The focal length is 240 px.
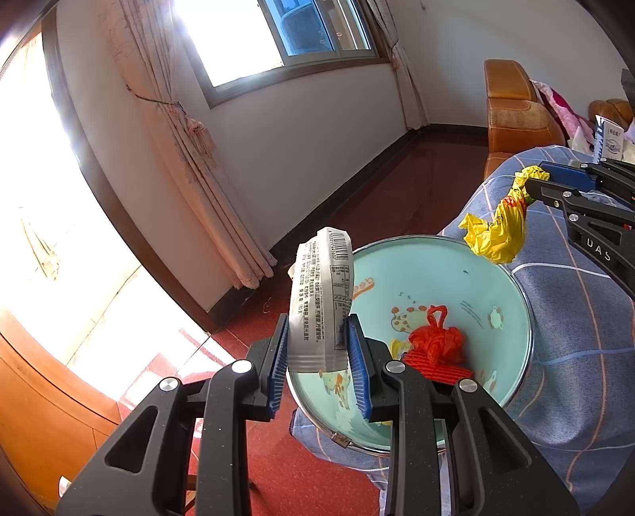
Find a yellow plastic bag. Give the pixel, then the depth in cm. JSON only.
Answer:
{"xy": [497, 234], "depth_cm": 14.6}

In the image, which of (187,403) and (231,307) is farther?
(231,307)

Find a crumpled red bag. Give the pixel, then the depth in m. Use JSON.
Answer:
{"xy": [436, 343], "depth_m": 0.283}

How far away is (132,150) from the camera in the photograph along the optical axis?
24.02 inches

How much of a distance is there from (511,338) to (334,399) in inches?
8.07

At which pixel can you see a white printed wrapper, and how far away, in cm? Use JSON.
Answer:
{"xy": [319, 301], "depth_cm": 11.7}

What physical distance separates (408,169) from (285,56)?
1.245 m

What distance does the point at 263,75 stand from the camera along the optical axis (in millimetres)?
924

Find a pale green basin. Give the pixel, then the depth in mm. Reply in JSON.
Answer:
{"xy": [512, 286], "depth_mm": 171}

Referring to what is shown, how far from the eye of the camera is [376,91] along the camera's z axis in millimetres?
1624

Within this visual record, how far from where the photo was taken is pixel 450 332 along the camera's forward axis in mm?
285

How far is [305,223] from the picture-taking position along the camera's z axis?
54.74 inches

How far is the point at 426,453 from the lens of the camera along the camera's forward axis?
0.040 metres

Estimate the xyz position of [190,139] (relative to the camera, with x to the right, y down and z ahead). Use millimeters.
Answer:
(-437, -419, 684)

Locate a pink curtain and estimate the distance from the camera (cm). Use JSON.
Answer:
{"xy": [186, 134], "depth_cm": 66.7}

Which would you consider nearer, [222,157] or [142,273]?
[222,157]

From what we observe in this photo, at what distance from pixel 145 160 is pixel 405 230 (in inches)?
49.17

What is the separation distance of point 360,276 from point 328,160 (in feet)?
4.300

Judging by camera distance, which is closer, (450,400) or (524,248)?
(450,400)

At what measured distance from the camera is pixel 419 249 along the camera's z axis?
263 millimetres

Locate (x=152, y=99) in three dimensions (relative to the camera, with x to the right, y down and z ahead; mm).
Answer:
(-558, -548, 547)

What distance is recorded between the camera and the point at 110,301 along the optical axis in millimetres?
1848

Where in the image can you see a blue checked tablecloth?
(575, 325)
